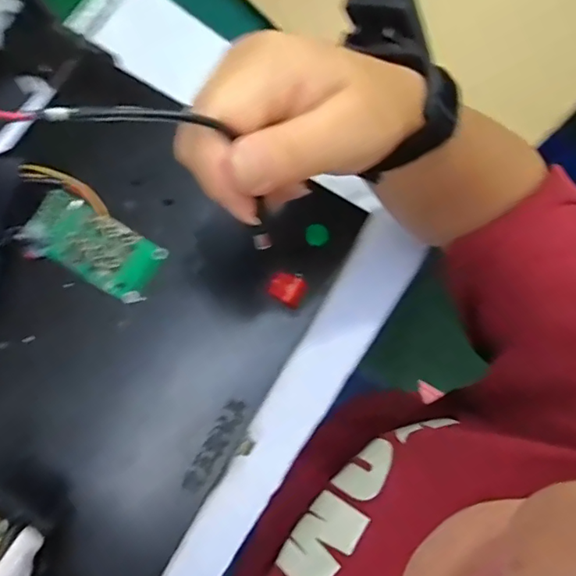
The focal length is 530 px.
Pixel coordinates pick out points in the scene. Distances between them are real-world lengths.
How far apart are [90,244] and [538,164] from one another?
0.950ft

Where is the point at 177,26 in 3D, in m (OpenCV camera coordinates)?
(-0.090, -0.212, 0.433)

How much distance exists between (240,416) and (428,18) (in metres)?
0.743

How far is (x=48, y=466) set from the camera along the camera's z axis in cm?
32.5

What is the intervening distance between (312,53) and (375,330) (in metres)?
0.240

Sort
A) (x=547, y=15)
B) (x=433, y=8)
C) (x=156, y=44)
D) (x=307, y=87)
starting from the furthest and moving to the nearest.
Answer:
(x=433, y=8) → (x=547, y=15) → (x=156, y=44) → (x=307, y=87)

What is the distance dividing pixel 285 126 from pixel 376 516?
240 millimetres

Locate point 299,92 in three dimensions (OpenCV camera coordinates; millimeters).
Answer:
(4, -68, 186)

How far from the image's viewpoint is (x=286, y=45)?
183 mm

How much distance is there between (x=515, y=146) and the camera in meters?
0.342

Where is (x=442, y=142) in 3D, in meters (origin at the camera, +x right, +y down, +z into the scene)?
(0.075, -0.071, 0.260)

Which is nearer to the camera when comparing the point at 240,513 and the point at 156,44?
the point at 240,513

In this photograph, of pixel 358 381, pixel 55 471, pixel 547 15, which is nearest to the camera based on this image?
pixel 55 471

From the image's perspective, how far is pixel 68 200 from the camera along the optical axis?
337 millimetres

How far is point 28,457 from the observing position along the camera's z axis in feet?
1.052

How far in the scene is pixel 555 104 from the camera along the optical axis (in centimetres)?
77.3

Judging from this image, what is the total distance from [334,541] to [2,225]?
0.275 meters

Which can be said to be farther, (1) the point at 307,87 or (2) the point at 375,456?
(2) the point at 375,456

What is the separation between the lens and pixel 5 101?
1.312ft

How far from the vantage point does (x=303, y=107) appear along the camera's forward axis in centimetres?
18.8

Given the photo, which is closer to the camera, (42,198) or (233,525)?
(42,198)

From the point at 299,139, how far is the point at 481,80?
2.486 ft

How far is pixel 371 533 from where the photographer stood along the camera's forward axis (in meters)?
0.313
